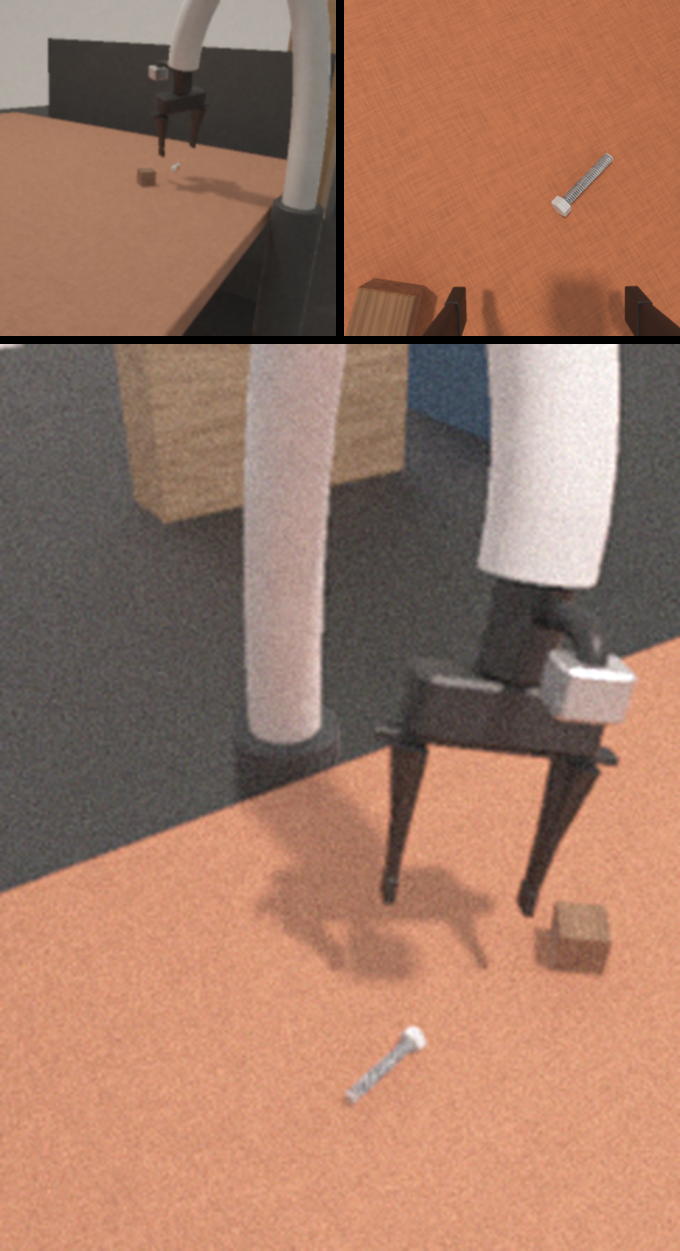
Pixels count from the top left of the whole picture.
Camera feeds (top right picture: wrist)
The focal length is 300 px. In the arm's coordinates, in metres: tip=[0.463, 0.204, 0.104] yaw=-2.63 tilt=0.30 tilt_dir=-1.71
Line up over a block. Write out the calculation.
Block: pixel (385, 309)
Where the gripper would land: (521, 280)
Error right in the picture ≈ -0.080 m
Error up in the picture ≈ -0.006 m
Picture right, in the arm's axes = (cos(yaw), sin(yaw)) = (cos(-2.63), sin(-2.63)) = (-0.872, -0.490)
Picture up, in the arm's axes = (-sin(yaw), cos(yaw)) = (0.490, -0.872)
Move = error right × picture right + error up × picture up = -0.080 × (-0.872, -0.490) + (-0.006) × (0.490, -0.872) = (0.067, 0.044) m
Goal = tip + move = (0.463, 0.204) + (0.067, 0.044) = (0.530, 0.248) m
Length of the move = √(0.067² + 0.044²) = 0.080 m
Lined up to begin with (within 0.02 m)? 0.080 ≥ 0.02, so no
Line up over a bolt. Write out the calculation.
Bolt: pixel (581, 185)
Where the gripper would land: (521, 280)
Error right in the picture ≈ 0.043 m
Error up in the picture ≈ 0.064 m
Picture right, in the arm's axes = (cos(yaw), sin(yaw)) = (cos(-2.63), sin(-2.63)) = (-0.872, -0.490)
Picture up, in the arm's axes = (-sin(yaw), cos(yaw)) = (0.490, -0.872)
Move = error right × picture right + error up × picture up = 0.043 × (-0.872, -0.490) + 0.064 × (0.490, -0.872) = (-0.006, -0.077) m
Goal = tip + move = (0.463, 0.204) + (-0.006, -0.077) = (0.457, 0.127) m
Length of the move = √((-0.006)² + (-0.077)²) = 0.077 m
Lined up to begin with (within 0.02 m)? 0.077 ≥ 0.02, so no
